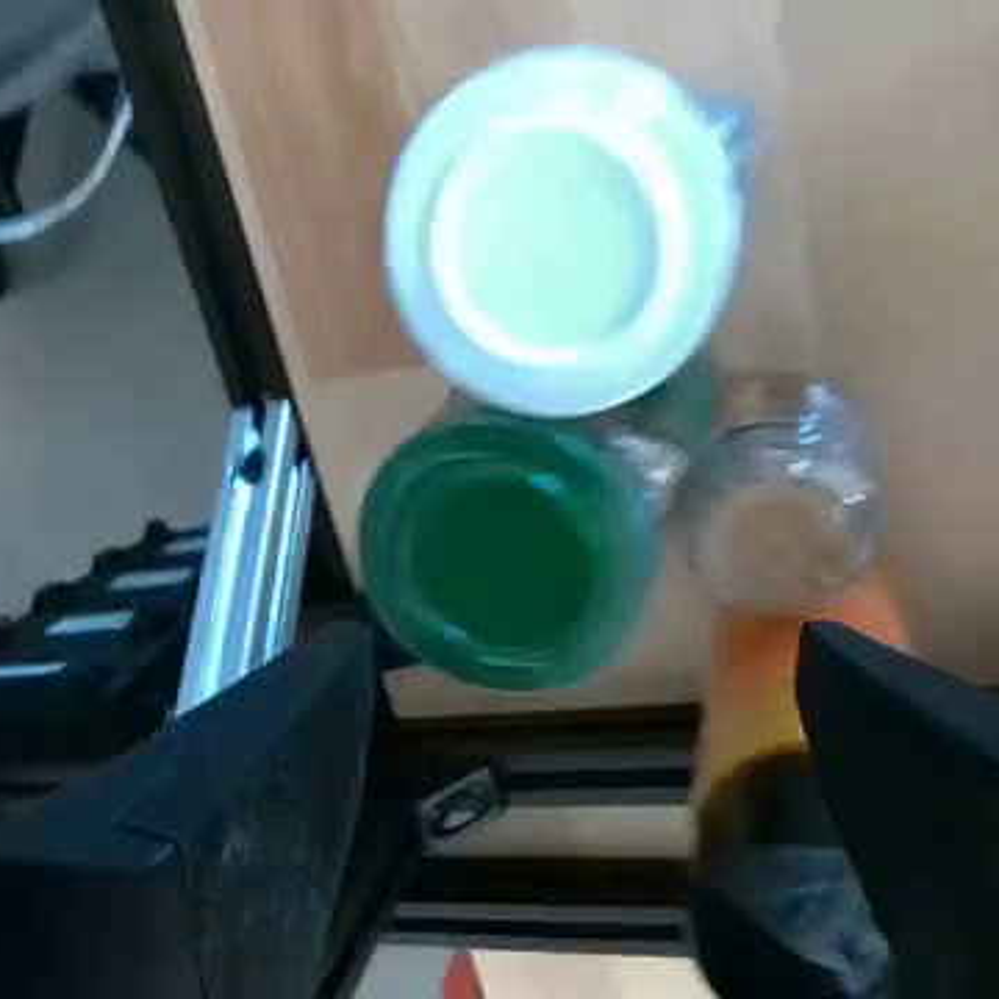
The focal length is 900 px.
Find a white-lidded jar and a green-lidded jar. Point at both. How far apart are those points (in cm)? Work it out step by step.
White-lidded jar: at (564, 184), depth ≈ 11.3 cm
Green-lidded jar: at (509, 536), depth ≈ 13.2 cm
Gap in the image plane ≈ 4.5 cm
Depth gap = 13.2 - 11.3 = 1.9 cm
Distance = √(gap in the image plane² + depth gap²) = √(4.5² + 1.9²) = 4.9 cm
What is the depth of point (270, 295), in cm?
24.7
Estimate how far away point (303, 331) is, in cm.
24.8
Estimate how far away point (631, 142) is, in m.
0.110
